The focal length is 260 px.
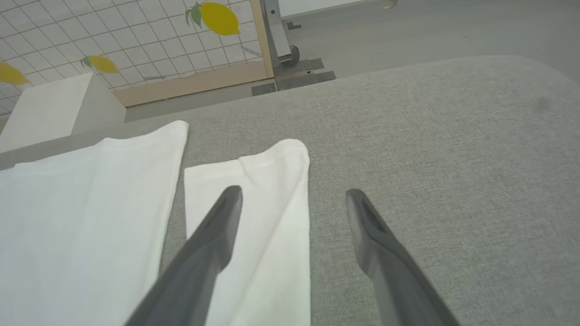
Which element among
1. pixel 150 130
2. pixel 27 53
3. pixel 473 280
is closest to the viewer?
pixel 473 280

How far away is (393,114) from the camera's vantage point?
233 millimetres

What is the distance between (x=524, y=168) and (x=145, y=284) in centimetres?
27.9

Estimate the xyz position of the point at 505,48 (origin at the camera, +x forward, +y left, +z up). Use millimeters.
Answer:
(754, -617, 327)

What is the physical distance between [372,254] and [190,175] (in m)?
0.175

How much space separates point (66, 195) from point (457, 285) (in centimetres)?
30.3

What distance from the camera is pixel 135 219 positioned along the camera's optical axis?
0.199m

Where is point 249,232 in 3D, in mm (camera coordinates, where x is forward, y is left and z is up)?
(182, 28, -49)

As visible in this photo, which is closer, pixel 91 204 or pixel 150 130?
pixel 91 204

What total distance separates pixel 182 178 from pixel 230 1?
554 mm

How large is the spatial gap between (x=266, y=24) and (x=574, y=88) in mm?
650

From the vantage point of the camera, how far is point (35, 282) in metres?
0.178

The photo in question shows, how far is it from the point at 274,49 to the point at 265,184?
2.153ft

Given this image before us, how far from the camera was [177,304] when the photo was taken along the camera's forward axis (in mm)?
60

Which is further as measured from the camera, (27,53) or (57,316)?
(27,53)

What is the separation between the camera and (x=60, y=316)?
0.536ft

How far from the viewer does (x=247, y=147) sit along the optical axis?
231mm

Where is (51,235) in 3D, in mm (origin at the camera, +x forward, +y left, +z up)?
(199, 189, -58)

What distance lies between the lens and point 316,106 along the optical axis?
0.254 meters

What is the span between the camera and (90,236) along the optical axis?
0.638 ft

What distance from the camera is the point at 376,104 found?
244 mm

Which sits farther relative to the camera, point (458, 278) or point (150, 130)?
point (150, 130)

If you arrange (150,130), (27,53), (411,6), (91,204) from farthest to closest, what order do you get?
1. (411,6)
2. (27,53)
3. (150,130)
4. (91,204)
